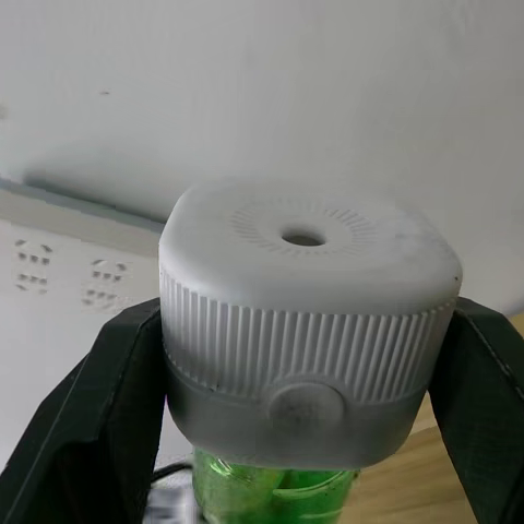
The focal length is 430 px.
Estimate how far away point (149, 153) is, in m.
0.221
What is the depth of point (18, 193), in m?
0.207
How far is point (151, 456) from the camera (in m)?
0.079
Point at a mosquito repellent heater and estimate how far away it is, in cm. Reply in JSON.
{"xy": [304, 318], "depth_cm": 6.7}
